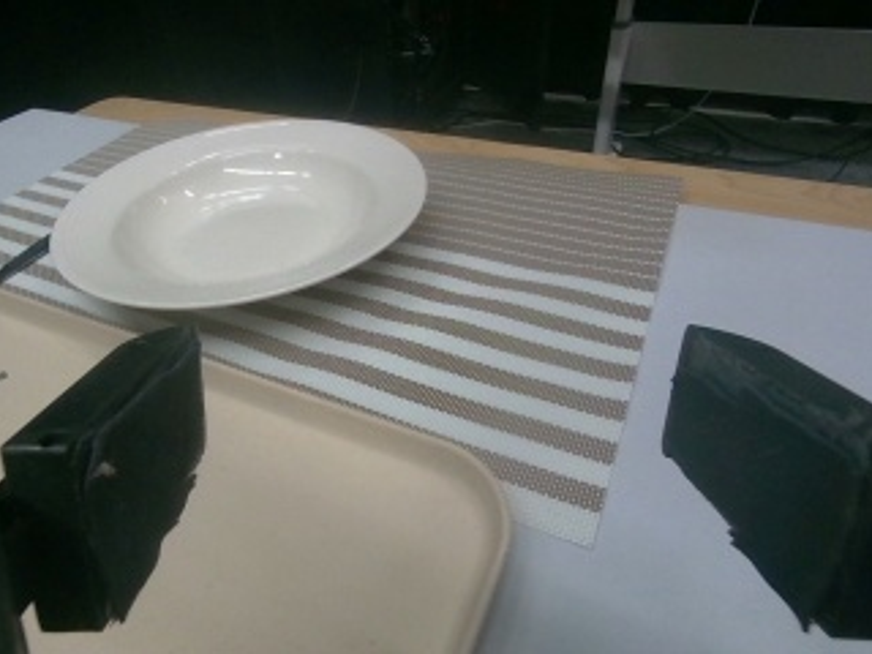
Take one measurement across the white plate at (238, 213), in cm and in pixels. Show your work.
Actual span ≈ 20.5 cm
Opposite edges: (52, 251), (423, 177)
Span in pixels = √((423 - 52)² + (251 - 177)²) = 378 px
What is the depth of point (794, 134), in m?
1.750
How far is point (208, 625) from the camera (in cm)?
18.8
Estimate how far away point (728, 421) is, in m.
0.078
